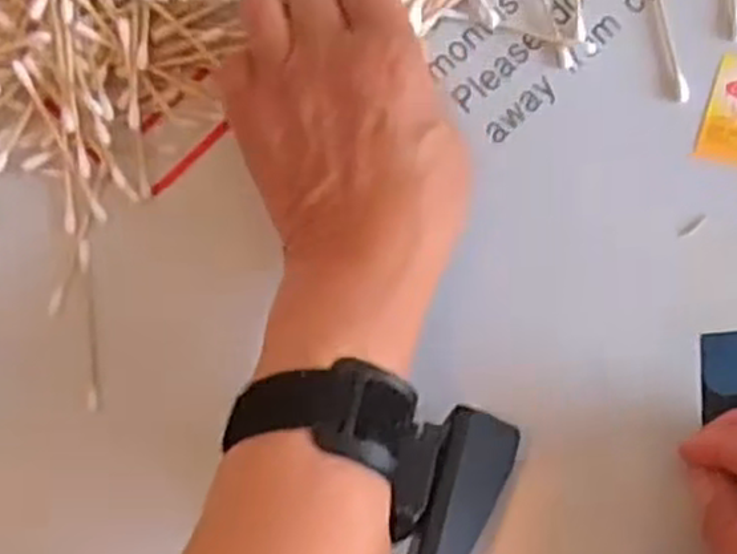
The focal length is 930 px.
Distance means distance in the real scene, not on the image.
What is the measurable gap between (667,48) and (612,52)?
0.023 meters

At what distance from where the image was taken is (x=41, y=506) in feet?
1.324

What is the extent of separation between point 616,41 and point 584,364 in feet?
0.443

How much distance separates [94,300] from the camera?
0.416 m

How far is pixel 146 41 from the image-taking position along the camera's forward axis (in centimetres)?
41.5

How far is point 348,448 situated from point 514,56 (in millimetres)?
194

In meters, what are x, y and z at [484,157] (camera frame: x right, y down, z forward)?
(0.050, -0.049, 0.395)

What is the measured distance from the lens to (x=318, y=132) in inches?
13.67

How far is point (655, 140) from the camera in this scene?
0.377 meters

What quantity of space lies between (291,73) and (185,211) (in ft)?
0.289

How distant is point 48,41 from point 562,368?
24.9 centimetres

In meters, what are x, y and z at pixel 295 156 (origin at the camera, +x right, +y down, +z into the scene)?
(-0.024, -0.042, 0.350)

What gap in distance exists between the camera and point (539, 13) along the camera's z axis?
39.7 centimetres

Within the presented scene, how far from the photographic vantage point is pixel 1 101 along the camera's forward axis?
1.409 ft

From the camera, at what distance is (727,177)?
14.45 inches

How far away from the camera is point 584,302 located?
0.376 metres

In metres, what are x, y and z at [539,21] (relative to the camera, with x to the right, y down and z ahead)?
(0.074, -0.106, 0.397)

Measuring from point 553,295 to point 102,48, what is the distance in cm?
21.3
